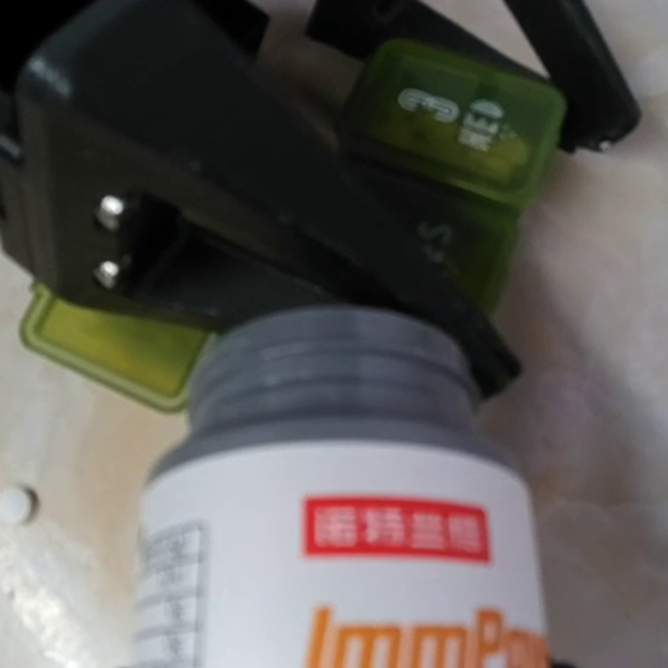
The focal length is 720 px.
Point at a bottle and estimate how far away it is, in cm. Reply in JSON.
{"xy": [336, 523], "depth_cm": 6.7}
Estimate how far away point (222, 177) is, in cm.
8.2
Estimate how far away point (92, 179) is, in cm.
8.6
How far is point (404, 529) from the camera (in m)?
0.068
